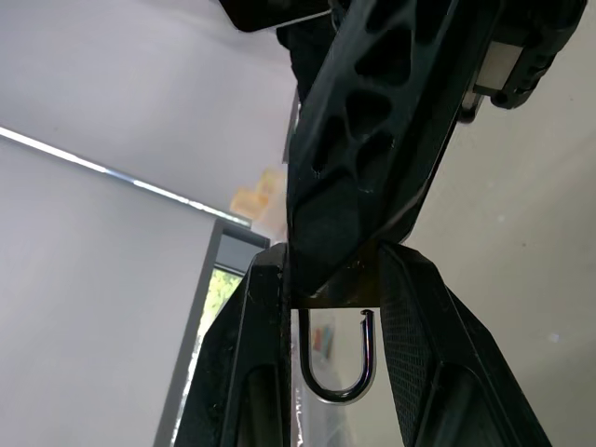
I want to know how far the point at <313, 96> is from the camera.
approximately 82 millimeters
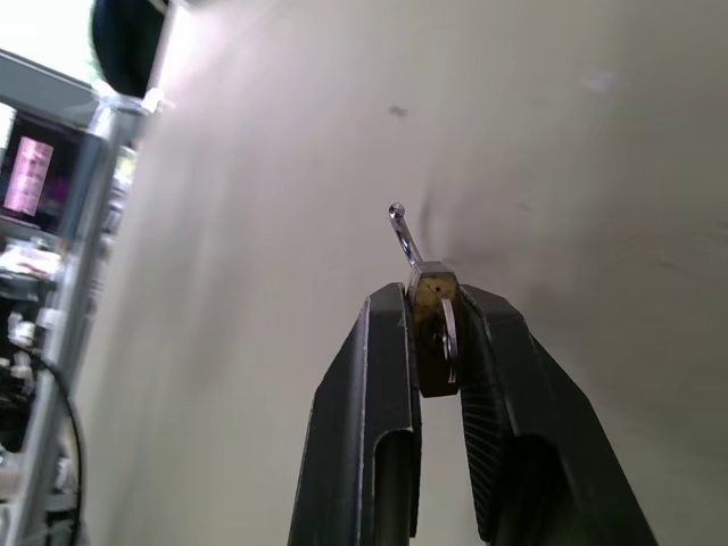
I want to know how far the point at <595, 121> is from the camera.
approximately 96 millimeters
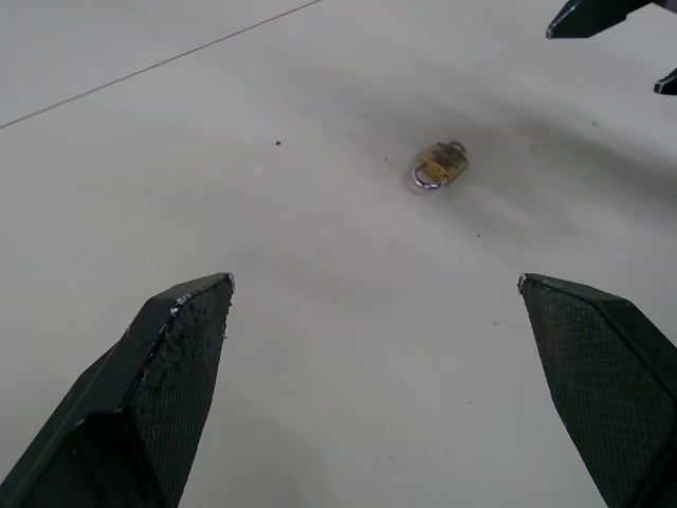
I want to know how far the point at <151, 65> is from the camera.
approximately 247 millimeters
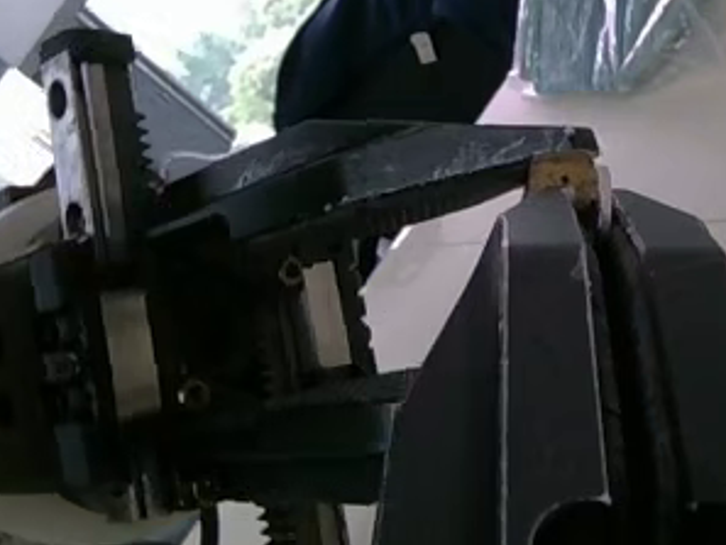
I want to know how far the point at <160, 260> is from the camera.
approximately 152 millimeters
